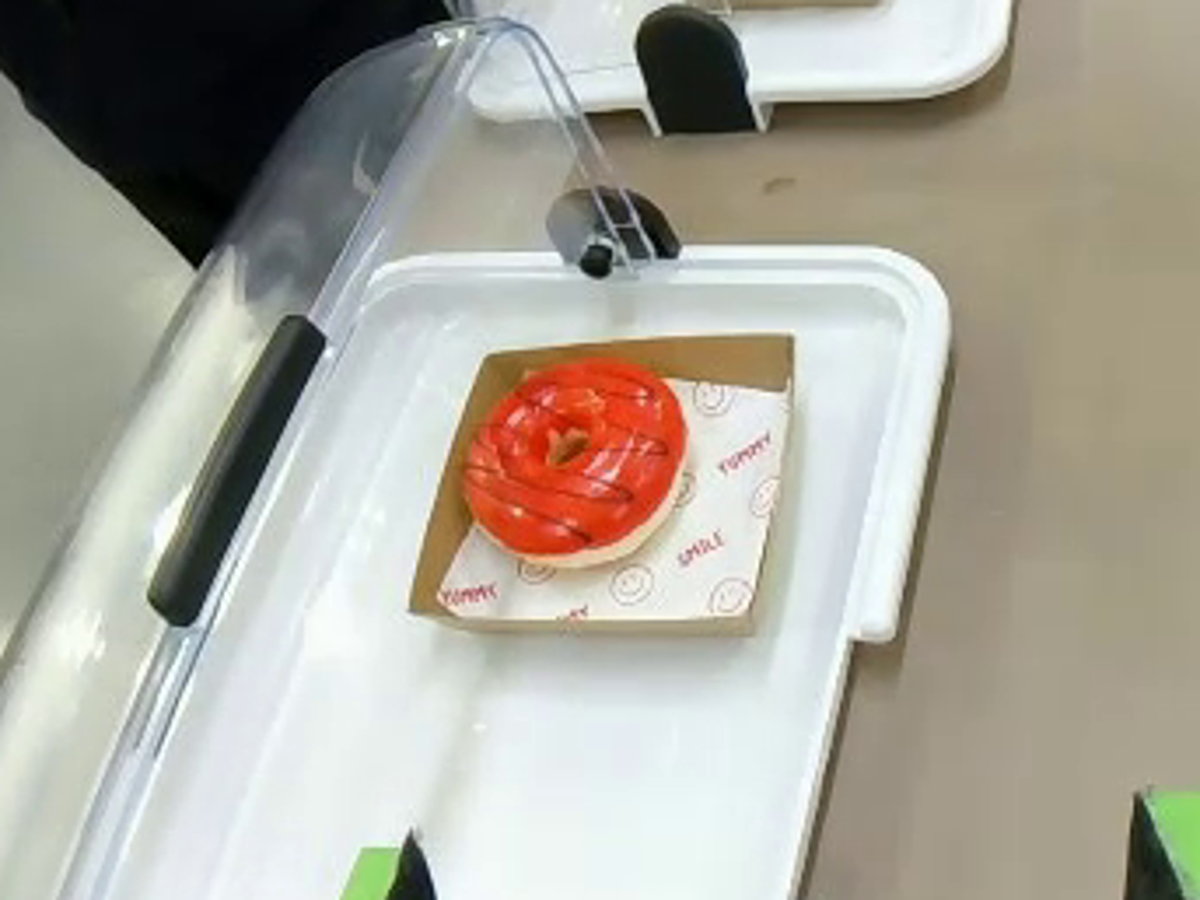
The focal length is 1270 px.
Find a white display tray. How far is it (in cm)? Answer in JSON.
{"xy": [606, 793], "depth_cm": 44.9}
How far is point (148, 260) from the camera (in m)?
2.294
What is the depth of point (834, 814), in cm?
43.1
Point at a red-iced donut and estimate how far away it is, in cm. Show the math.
Pixel: (579, 457)
Opposite edges: (467, 464), (680, 464)
Size in the image = 680 − 467 = 213 px
Real size ≈ 8.7 cm
Depth = focal length × real size ÷ size in the image = 1270 × 8.7 ÷ 213 = 51.9 cm
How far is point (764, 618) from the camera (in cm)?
47.1
